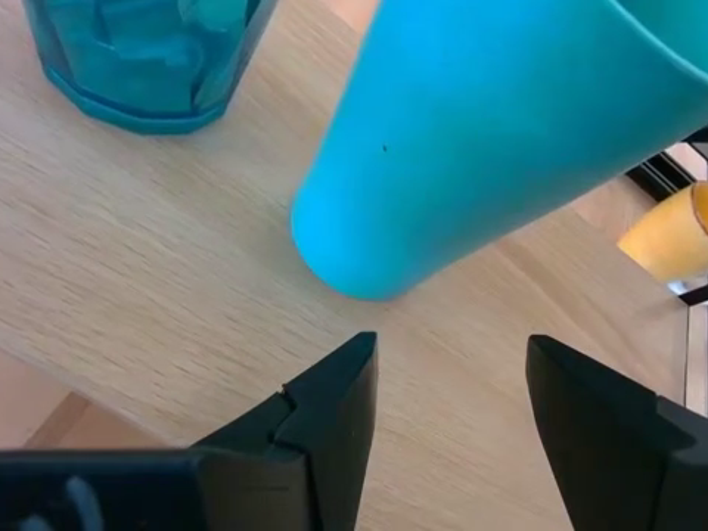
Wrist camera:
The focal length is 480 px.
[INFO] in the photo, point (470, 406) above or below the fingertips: below
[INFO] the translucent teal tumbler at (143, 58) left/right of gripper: left
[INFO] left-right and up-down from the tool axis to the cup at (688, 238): right: 25.0 centimetres, down: 6.9 centimetres
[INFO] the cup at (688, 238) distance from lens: 44.8 centimetres
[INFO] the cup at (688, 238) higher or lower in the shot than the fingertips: higher
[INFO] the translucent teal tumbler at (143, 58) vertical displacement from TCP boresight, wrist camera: up: 6.6 centimetres
